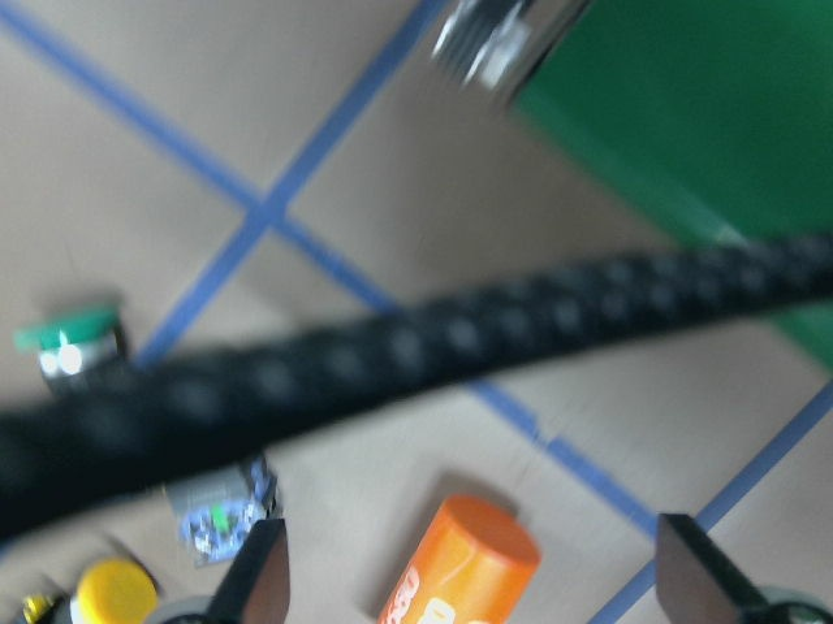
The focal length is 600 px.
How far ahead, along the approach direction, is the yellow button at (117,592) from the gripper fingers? 9.3 centimetres
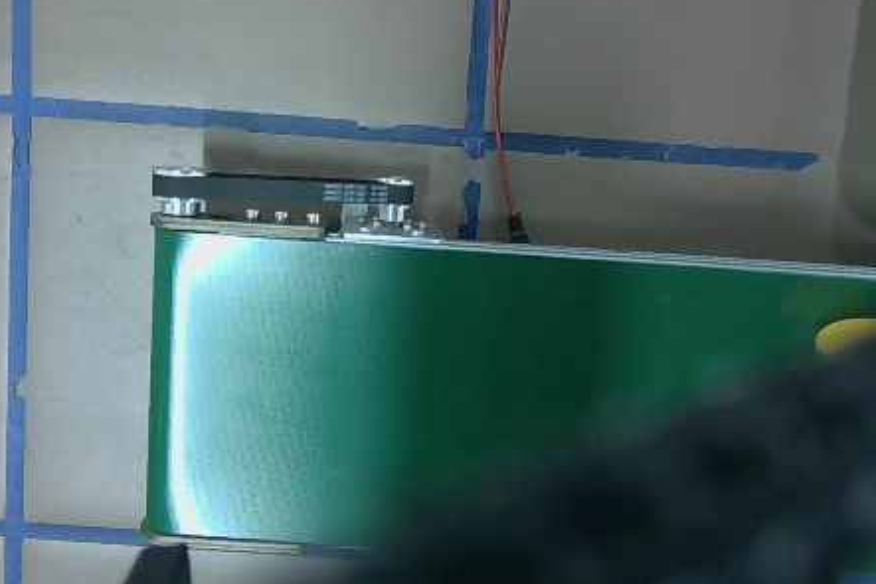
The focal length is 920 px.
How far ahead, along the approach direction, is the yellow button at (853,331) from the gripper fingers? 27.5 centimetres
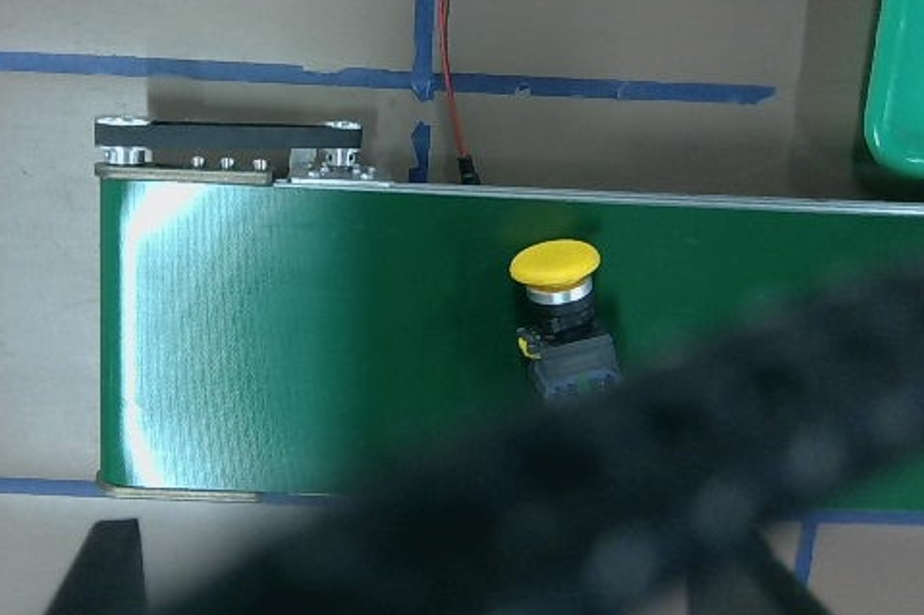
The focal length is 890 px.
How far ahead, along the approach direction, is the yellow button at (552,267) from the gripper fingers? 24.4 centimetres
